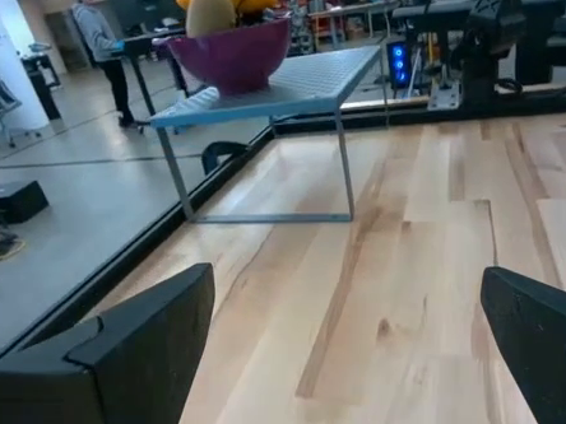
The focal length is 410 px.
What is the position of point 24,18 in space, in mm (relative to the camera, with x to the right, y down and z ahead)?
(-2376, -1791, 3945)

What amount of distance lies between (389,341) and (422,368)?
0.128 feet

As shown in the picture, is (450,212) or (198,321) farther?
(450,212)

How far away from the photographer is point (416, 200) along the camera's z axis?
54.4cm

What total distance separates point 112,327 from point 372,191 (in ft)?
1.771

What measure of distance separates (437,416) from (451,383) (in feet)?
0.103

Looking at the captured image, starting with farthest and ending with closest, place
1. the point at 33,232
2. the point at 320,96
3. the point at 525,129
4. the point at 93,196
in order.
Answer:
the point at 93,196
the point at 33,232
the point at 525,129
the point at 320,96

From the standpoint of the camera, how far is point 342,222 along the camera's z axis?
21.23 inches

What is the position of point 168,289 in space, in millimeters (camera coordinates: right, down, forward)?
(-24, 17, 91)

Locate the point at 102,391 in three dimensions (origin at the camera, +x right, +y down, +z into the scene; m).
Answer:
(-0.026, 0.026, 0.063)

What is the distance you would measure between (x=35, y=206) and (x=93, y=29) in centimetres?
153.3

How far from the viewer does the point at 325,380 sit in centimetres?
35.3

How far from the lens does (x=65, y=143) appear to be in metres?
3.501

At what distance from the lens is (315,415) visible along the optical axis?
328 millimetres

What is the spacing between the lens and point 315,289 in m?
0.450

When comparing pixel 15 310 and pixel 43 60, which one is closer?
pixel 15 310

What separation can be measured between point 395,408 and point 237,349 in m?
0.158

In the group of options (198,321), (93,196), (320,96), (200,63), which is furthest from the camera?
(93,196)

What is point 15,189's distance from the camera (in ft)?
8.736

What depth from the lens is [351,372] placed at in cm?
35.4

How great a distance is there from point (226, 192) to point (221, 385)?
0.361m

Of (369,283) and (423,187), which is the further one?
(423,187)

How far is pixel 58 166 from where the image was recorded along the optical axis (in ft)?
10.442
